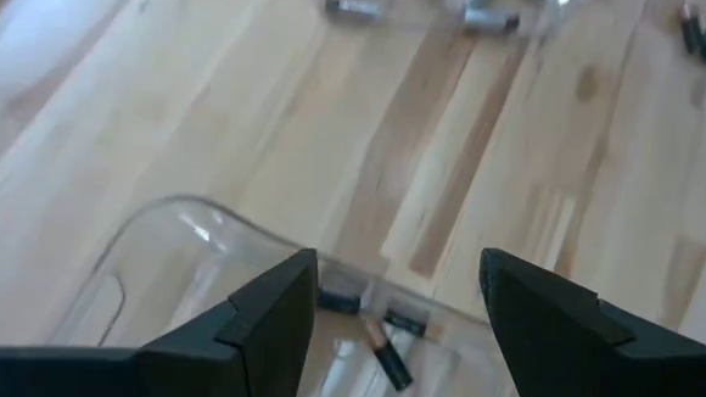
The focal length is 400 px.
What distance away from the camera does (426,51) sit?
34.0 centimetres

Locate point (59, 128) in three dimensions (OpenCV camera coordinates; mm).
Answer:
(-215, -51, 295)

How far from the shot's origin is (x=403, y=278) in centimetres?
29.4

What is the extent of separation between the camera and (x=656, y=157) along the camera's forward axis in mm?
339

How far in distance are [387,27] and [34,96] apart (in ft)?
0.916

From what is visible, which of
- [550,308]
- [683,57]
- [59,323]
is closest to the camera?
[550,308]

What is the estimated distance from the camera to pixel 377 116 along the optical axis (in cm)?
32.1

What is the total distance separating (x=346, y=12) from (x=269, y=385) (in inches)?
13.17

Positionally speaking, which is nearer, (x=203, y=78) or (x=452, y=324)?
(x=452, y=324)

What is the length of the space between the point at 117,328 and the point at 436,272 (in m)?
0.226

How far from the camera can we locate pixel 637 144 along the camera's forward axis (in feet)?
1.115

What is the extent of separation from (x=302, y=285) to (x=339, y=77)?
0.876ft

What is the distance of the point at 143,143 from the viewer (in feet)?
0.980

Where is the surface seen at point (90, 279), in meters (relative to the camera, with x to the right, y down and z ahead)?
(-0.179, 0.055, 0.274)

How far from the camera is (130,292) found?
0.275m

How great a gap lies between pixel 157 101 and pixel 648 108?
42.4 cm

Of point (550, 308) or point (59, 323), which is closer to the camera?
point (550, 308)

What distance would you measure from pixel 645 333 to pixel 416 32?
32.9 cm

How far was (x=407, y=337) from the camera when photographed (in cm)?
28.4

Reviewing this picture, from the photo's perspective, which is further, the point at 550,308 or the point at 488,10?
the point at 488,10

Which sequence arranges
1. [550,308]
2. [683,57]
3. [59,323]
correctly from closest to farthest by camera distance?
[550,308] → [59,323] → [683,57]

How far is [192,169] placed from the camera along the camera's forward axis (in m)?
0.298

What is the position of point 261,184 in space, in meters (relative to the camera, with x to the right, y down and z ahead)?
(-0.069, -0.011, 0.300)
